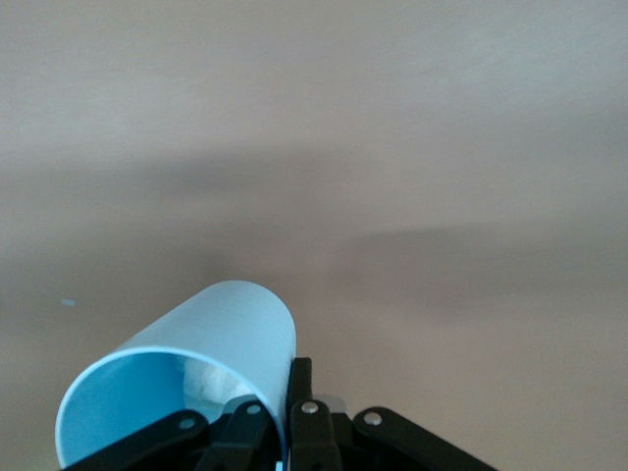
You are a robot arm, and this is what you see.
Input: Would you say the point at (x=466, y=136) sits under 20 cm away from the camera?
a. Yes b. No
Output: b. No
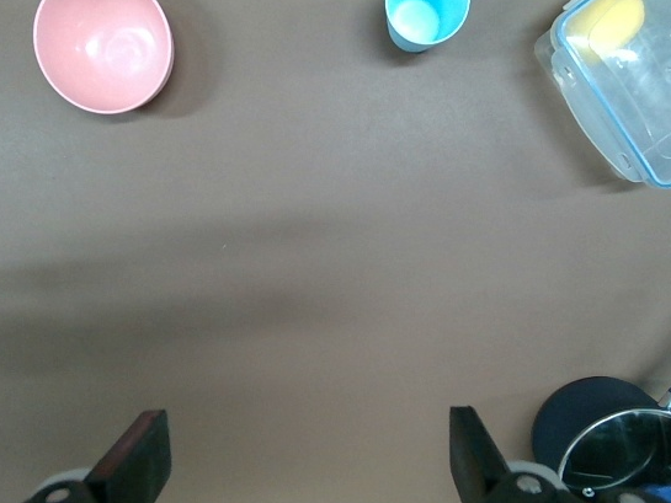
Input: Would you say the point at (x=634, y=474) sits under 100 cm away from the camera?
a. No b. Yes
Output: b. Yes
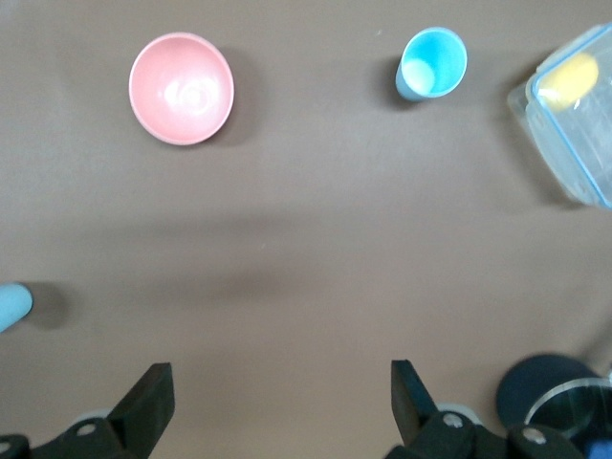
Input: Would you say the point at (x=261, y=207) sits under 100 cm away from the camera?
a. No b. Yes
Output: b. Yes
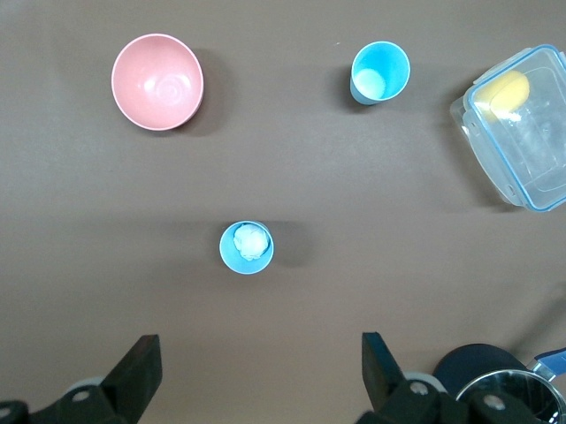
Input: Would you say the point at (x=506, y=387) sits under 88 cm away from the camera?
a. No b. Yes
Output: b. Yes
